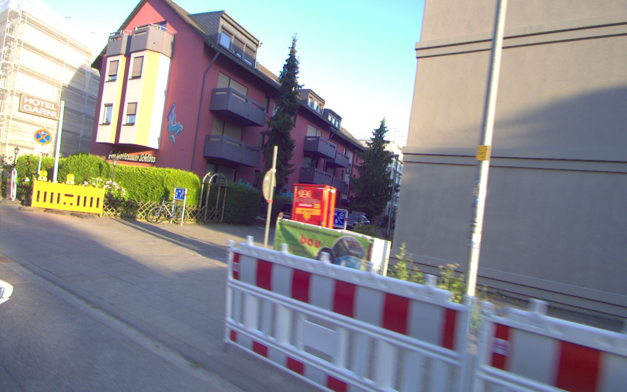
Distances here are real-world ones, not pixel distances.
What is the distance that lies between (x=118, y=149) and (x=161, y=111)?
5.15 meters

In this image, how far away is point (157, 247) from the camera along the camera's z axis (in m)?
8.22

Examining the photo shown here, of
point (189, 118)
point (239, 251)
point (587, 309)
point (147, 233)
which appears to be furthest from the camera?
point (189, 118)

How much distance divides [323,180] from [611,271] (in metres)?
24.4

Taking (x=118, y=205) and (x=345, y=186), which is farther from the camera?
(x=345, y=186)

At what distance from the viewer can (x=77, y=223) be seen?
10552 millimetres

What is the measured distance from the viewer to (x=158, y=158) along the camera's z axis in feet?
66.4

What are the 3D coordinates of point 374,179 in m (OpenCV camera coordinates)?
(6.75, -2.72, 36.51)

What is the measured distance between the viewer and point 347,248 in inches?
208

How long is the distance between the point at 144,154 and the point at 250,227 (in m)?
9.28

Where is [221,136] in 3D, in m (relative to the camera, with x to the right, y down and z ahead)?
(-5.56, -3.89, 19.14)

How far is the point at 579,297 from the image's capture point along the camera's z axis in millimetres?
6961

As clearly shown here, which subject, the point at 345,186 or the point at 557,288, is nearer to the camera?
the point at 557,288

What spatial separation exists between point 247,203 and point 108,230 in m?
7.71

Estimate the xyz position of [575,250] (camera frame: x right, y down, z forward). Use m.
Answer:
(5.73, 0.96, 7.10)

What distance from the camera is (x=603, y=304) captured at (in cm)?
674

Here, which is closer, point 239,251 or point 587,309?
point 587,309

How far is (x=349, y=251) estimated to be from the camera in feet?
17.2

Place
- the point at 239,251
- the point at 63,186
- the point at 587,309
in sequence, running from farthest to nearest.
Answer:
the point at 63,186, the point at 239,251, the point at 587,309

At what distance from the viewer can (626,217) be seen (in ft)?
22.0

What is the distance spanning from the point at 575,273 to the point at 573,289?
1.11 feet

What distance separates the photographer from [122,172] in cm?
1576

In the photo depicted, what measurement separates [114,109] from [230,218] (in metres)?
11.6
